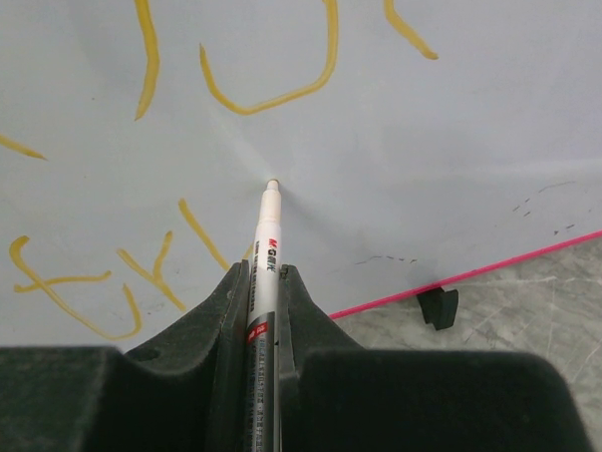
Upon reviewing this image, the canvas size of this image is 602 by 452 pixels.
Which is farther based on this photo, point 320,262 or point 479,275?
point 479,275

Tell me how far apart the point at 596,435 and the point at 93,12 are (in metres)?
0.40

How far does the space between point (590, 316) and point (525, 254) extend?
0.267 feet

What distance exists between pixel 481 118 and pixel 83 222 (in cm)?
17.8

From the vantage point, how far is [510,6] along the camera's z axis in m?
0.16

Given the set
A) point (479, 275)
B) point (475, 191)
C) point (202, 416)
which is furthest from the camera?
point (479, 275)

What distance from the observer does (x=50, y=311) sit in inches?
7.78

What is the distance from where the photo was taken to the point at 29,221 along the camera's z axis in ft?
0.52

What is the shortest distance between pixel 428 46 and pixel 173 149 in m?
0.10

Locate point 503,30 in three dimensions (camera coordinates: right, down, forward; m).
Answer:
(0.080, -0.077, 0.171)

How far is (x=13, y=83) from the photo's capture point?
123mm

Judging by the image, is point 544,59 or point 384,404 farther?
point 544,59

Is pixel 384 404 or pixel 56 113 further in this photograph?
pixel 56 113

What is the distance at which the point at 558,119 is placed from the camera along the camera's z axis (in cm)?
21.6

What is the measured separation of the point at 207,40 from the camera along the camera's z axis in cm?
13.4

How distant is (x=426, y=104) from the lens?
0.18 meters

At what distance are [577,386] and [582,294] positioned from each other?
0.07m

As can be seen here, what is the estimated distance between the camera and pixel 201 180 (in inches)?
6.75

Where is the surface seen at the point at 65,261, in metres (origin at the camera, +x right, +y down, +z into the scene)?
(-0.100, 0.015, 0.179)

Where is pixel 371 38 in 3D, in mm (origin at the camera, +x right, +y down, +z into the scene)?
(25, -67, 154)

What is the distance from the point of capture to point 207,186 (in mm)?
175

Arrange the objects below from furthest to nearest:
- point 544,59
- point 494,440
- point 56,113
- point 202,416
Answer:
1. point 544,59
2. point 56,113
3. point 202,416
4. point 494,440

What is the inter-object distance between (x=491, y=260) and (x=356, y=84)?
188 mm
